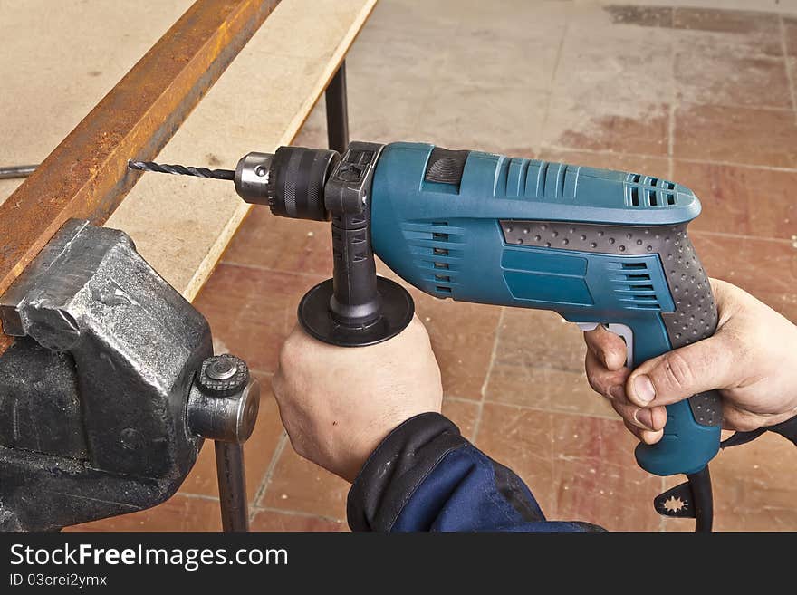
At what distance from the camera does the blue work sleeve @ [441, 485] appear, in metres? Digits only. 0.770
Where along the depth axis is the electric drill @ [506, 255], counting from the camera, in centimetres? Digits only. 80.3
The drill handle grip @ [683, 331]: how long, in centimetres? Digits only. 15.9
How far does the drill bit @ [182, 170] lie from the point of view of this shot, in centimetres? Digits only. 82.2
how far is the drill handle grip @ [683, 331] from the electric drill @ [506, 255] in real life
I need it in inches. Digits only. 5.1
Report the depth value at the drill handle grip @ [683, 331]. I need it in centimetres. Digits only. 85.4
